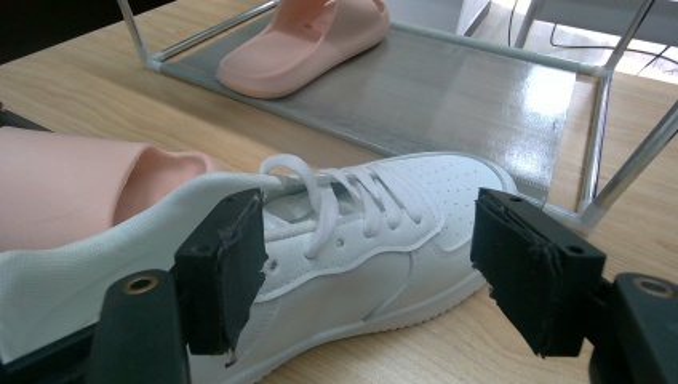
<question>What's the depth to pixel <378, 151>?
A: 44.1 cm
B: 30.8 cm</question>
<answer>B</answer>
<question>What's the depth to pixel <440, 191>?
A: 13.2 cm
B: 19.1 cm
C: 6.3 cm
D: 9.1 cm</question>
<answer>B</answer>
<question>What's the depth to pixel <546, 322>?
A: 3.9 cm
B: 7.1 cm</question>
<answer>B</answer>
